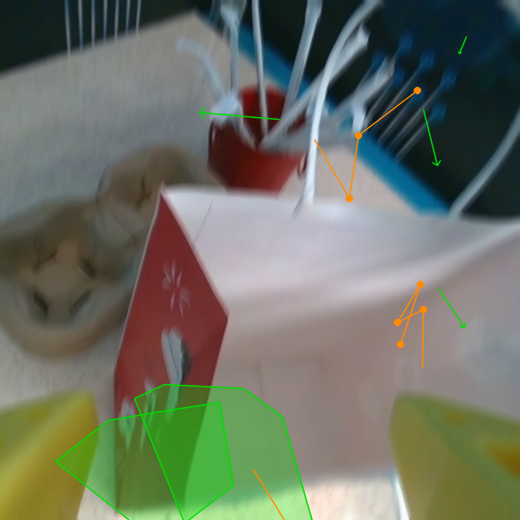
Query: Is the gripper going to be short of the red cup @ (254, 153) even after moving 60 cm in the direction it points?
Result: No
